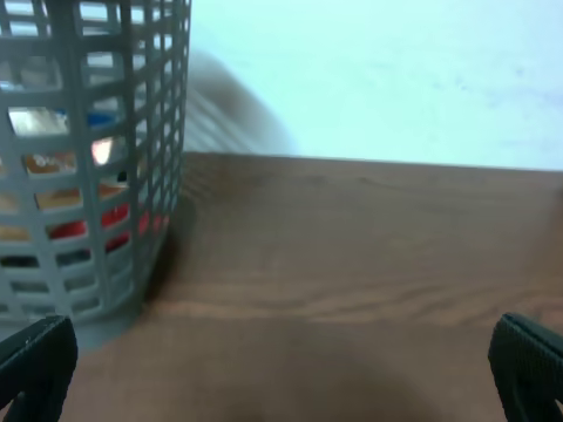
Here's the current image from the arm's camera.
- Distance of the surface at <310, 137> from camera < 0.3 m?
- No
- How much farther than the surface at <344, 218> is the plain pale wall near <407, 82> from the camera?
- About 0.093 m
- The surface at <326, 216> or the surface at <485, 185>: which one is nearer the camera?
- The surface at <326, 216>
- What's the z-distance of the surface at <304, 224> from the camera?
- About 0.461 m
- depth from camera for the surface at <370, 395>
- About 0.276 m
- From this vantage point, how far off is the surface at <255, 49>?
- About 0.545 m
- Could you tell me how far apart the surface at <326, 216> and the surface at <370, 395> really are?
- About 0.241 m
